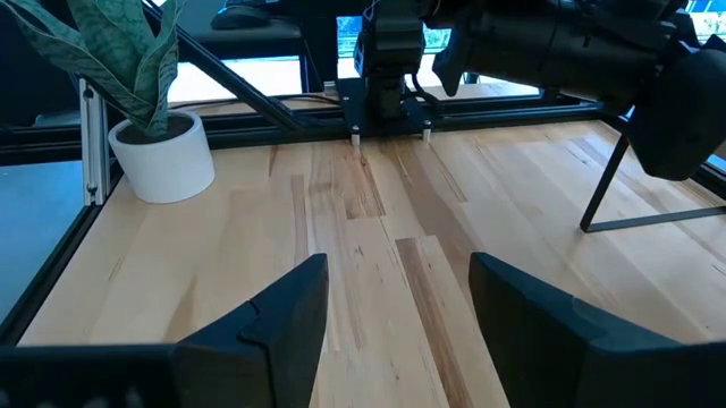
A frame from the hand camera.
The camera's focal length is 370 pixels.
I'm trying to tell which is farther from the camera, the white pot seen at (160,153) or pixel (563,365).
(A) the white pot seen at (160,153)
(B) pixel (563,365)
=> (A)
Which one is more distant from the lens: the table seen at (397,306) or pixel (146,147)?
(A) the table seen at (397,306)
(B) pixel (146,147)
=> (B)
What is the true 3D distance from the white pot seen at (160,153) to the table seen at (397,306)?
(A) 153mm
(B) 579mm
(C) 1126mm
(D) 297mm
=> (D)
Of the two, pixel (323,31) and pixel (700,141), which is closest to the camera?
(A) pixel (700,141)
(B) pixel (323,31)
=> (A)
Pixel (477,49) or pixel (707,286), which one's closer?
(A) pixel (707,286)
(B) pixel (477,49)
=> (B)
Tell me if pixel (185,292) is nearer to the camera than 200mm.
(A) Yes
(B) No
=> (B)
